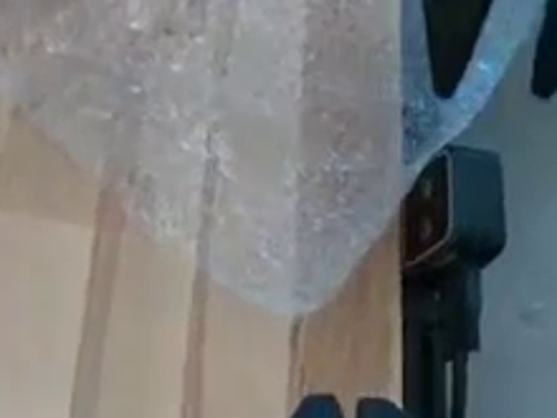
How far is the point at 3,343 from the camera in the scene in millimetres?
327

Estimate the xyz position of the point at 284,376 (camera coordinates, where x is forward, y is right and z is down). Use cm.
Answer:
(35.0, 0.3, 7.3)

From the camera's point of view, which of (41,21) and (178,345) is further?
(41,21)

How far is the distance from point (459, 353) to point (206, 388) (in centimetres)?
11.0

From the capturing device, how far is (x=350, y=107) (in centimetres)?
41.3

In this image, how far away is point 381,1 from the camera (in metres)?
0.445

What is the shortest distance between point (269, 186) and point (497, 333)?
3.140 feet

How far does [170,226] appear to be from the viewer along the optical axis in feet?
1.198

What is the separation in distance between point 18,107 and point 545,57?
0.252m

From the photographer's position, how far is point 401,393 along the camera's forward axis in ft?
1.185

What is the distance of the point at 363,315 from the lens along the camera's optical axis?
1.216 ft

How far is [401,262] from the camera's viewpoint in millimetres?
379

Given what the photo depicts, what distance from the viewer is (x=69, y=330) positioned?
1.101 feet

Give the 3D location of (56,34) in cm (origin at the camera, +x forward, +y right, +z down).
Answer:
(39.0, -10.3, -8.0)

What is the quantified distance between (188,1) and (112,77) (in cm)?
5.9

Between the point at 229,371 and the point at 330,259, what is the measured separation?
72 mm

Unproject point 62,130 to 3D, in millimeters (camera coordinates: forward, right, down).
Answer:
(371, -96, -34)

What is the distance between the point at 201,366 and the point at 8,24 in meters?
0.181

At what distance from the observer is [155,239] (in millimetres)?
361

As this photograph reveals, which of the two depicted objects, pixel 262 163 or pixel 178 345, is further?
pixel 262 163
